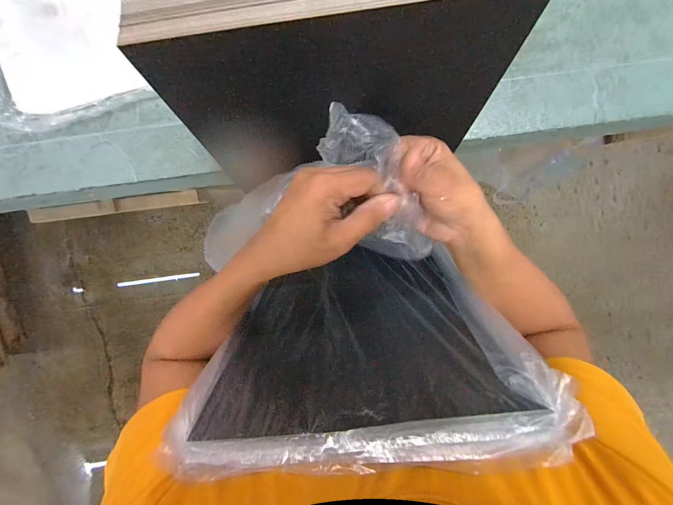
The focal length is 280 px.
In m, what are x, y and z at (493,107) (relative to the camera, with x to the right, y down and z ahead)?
(0.191, -0.176, 0.345)

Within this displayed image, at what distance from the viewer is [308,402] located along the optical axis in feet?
0.711

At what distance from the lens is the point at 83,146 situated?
0.363m

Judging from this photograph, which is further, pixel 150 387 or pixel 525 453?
pixel 150 387

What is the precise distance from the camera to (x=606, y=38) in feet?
1.085

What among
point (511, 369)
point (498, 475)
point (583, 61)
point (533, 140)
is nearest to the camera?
point (498, 475)

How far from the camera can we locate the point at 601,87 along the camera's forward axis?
340 millimetres

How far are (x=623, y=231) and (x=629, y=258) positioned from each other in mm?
156

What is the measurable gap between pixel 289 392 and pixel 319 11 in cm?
26.2

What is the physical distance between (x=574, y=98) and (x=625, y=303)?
142.5 cm

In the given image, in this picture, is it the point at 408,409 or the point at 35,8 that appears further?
the point at 35,8

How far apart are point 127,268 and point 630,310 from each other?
2332 millimetres

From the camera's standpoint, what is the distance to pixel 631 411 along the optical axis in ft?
0.762

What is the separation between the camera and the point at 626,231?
3.988 ft

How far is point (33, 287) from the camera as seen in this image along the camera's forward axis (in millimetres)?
1426

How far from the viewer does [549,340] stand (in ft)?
1.004

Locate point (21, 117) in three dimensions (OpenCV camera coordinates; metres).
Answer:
(-0.388, -0.166, 0.349)

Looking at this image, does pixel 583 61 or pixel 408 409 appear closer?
pixel 408 409

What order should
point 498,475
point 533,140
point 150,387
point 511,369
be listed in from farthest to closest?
1. point 533,140
2. point 150,387
3. point 511,369
4. point 498,475

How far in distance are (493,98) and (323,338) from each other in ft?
1.130

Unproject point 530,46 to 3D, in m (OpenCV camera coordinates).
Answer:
(0.228, -0.242, 0.333)

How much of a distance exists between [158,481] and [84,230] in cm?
153.9

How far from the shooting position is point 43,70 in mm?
352
